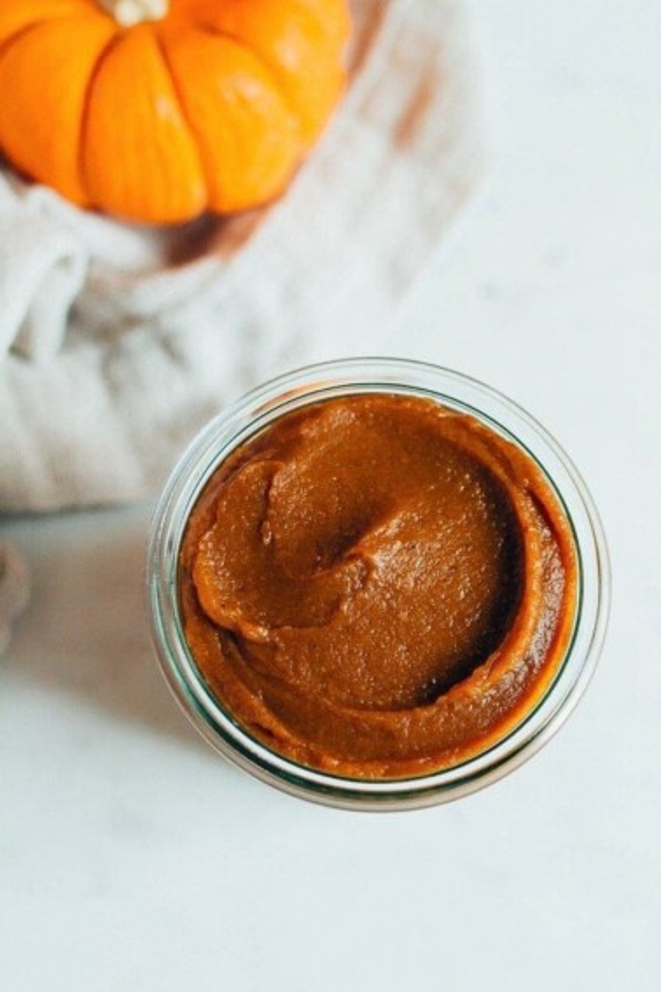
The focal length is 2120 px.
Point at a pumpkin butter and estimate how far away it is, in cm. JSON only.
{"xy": [376, 586], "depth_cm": 45.0}
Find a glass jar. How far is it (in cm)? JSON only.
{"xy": [371, 384], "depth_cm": 48.3}
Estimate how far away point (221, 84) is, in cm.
50.1
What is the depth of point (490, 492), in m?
0.461
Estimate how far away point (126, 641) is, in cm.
50.8
